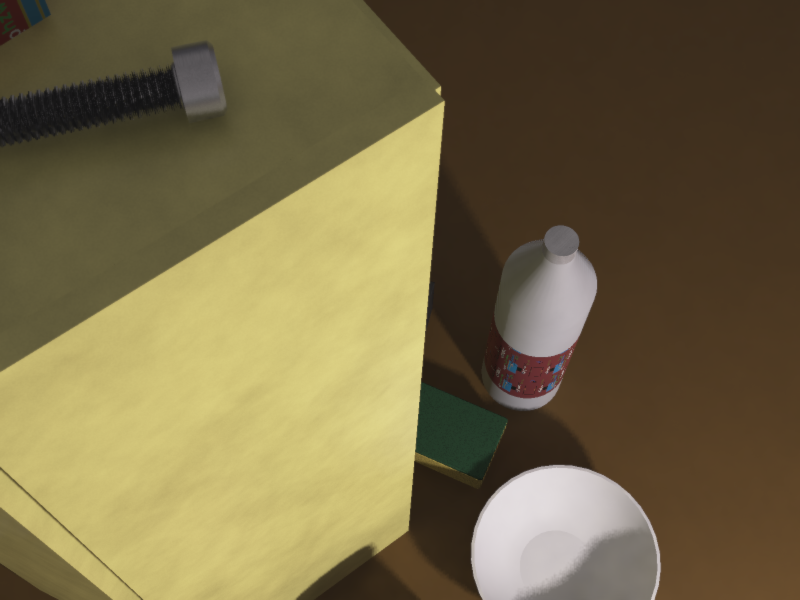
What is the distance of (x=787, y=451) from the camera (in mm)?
1199

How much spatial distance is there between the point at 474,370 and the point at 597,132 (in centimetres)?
35.5

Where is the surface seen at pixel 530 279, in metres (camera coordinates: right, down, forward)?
(0.116, -0.018, 0.987)

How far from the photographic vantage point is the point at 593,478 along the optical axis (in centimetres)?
112.8

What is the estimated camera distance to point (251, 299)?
49.9cm

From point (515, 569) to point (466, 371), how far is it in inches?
8.80

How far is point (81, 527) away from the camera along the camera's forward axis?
58.2 cm

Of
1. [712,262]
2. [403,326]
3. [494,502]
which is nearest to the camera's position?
[403,326]

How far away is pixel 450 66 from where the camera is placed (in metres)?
1.41

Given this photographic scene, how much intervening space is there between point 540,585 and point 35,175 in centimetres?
81.5

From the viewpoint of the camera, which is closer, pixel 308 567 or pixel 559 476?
pixel 308 567

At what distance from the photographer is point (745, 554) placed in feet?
3.78

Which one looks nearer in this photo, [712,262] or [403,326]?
[403,326]

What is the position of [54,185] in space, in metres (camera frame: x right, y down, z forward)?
(-0.139, -0.046, 0.448)

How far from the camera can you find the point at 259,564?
87.7 centimetres

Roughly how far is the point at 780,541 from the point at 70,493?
84.6 centimetres

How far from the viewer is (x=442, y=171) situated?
1344 millimetres

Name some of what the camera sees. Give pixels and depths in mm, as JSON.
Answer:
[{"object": "bottle", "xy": [537, 319], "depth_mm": 1003}]
